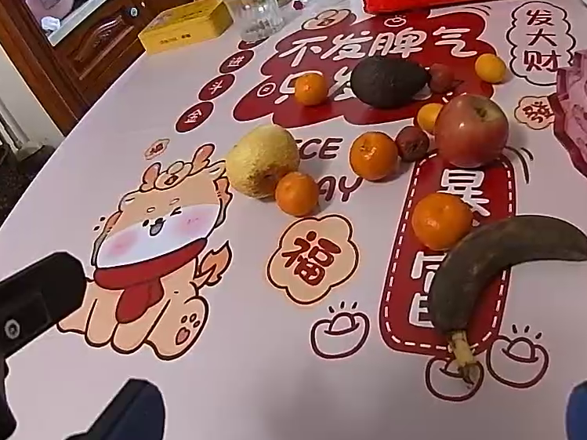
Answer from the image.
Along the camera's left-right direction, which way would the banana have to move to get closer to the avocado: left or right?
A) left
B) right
A) left
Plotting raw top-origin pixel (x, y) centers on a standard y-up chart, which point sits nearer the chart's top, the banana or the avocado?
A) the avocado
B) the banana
B) the banana
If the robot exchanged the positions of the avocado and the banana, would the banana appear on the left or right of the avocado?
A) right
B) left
B) left
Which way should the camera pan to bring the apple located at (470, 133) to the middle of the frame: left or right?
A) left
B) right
B) right
